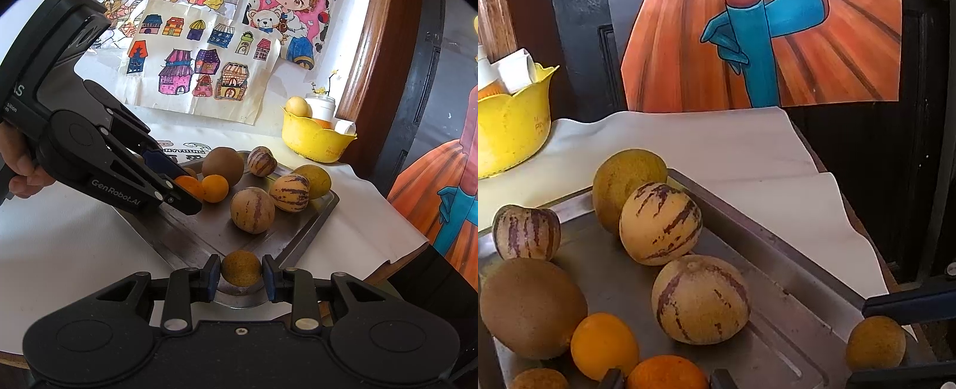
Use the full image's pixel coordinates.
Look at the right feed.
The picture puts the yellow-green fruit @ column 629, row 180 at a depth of 296 millimetres.
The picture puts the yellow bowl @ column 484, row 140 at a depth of 402 millimetres.
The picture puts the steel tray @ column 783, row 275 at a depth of 248 millimetres.
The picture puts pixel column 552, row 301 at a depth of 197 millimetres.
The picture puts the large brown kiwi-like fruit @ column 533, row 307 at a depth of 191 millimetres.
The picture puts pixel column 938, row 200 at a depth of 1015 millimetres.
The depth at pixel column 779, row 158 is 422 millimetres.
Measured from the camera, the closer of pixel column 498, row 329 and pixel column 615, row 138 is pixel column 498, row 329.
